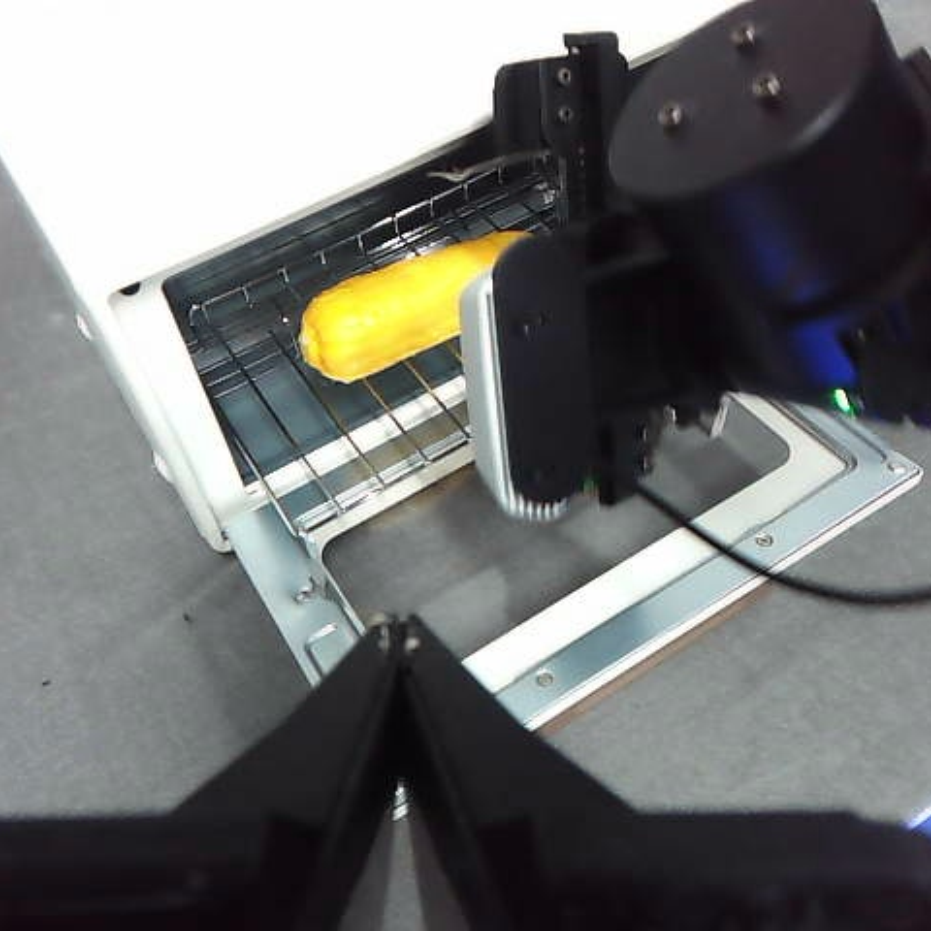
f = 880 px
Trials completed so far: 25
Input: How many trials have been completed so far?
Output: 25 trials
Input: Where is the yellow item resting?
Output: It is lying on the wire rack inside the white toaster oven.
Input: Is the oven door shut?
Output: No, it's open.
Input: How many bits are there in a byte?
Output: Eight bits
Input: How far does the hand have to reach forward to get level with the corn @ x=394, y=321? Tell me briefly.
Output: The along-axis distance from the fingertips to the corn @ x=394, y=321 works out to 0.27 metres.
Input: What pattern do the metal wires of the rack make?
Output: Parallel bars
